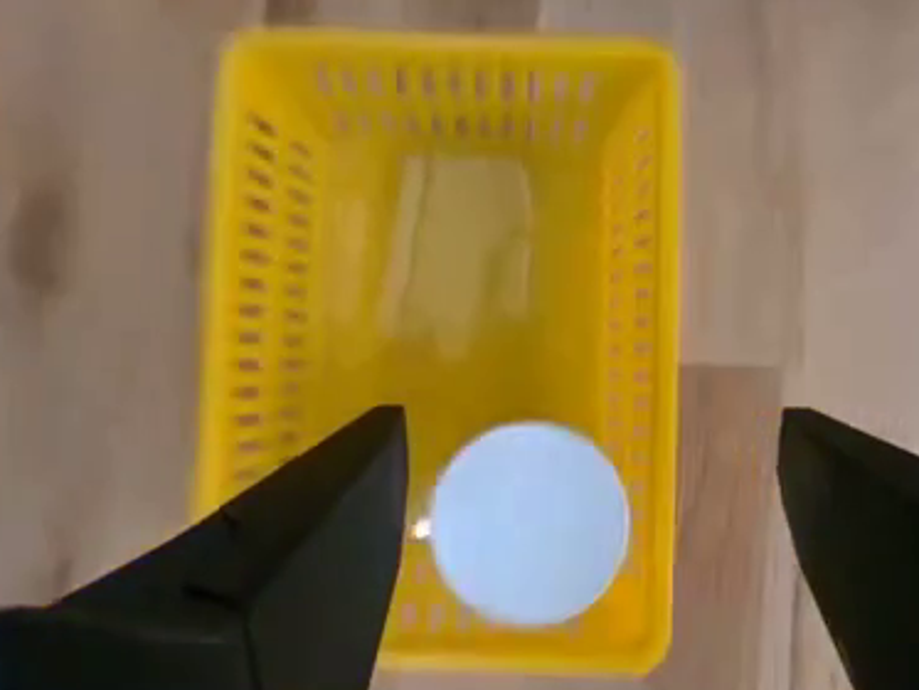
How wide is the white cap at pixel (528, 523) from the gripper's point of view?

From the image, the width of the white cap at pixel (528, 523) is estimated at 1.8 inches.

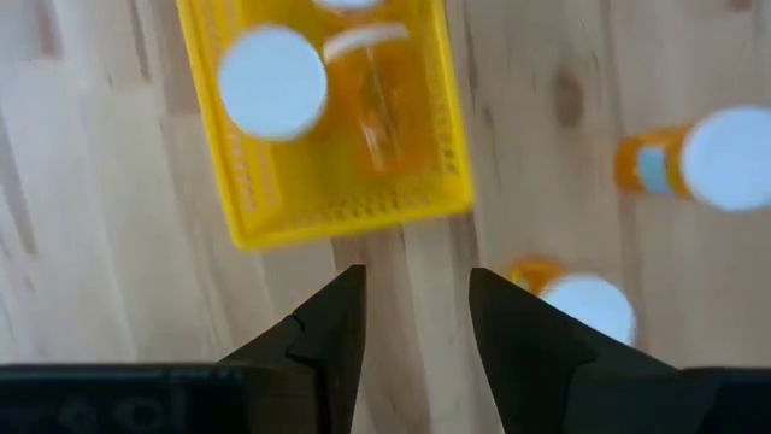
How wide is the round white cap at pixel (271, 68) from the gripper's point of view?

From the image, the width of the round white cap at pixel (271, 68) is estimated at 1.7 inches.

